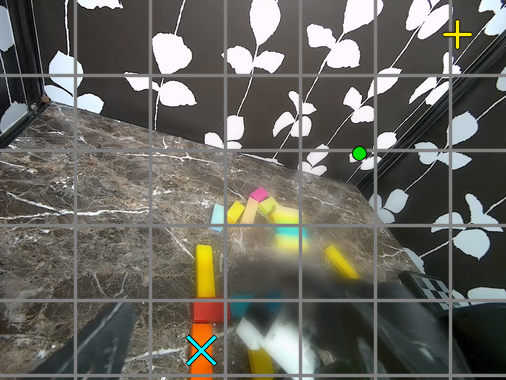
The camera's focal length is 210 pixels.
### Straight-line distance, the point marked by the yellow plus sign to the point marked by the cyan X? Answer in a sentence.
They're about 100.2 cm apart.

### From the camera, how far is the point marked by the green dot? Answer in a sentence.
Its depth is about 91.7 cm.

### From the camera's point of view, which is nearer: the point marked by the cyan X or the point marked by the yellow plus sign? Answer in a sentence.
The closer one is the point marked by the cyan X.

